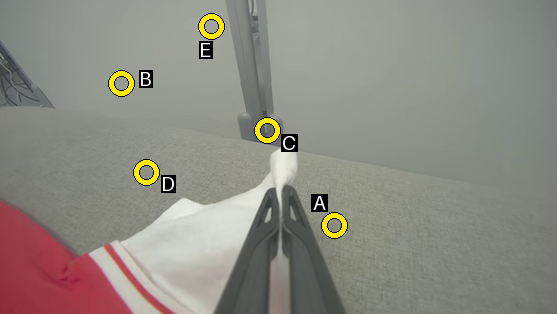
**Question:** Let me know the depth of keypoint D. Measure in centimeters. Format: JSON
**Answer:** {"result_cm": 22.3}

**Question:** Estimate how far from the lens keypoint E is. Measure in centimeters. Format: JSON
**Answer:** {"result_cm": 46.5}

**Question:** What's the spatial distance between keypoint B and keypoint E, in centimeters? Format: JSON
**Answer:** {"result_cm": 43.1}

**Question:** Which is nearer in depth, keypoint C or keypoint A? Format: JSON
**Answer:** {"result": "keypoint A"}

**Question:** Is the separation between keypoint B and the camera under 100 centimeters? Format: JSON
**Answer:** {"result": true}

